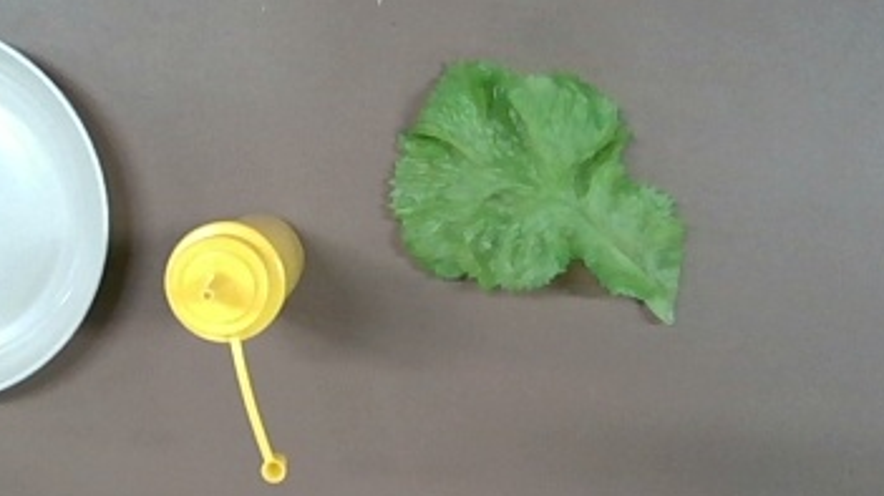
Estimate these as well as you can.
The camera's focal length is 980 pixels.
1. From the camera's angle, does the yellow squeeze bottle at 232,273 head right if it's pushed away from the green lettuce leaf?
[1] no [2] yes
[1]
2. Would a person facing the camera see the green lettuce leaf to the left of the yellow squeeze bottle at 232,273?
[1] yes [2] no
[1]
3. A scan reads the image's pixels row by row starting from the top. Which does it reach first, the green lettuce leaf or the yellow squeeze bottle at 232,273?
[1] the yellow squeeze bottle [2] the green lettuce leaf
[2]
